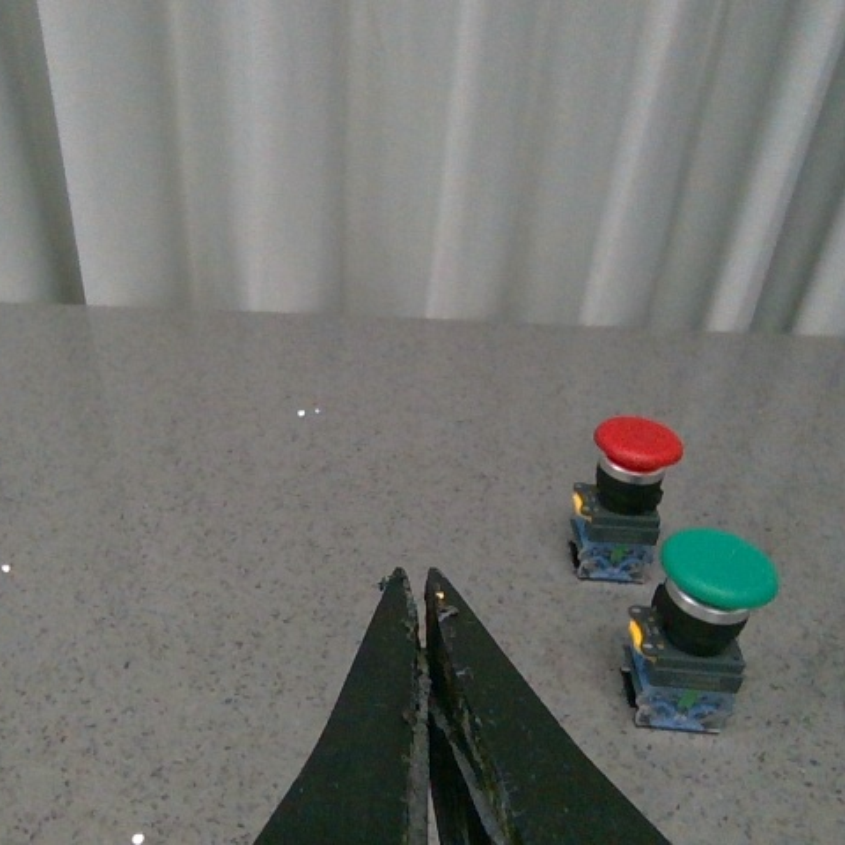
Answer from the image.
- left or right: which way should the green button at [717, 567] move to be centred horizontally in the shot?
- left
- Is the red button at [639, 444] too broad to fit between fingers with a 0.02m opening?
- yes
- Left or right: in which direction does the red button at [639, 444] need to move to be horizontally centred, with the camera kept still?
- left
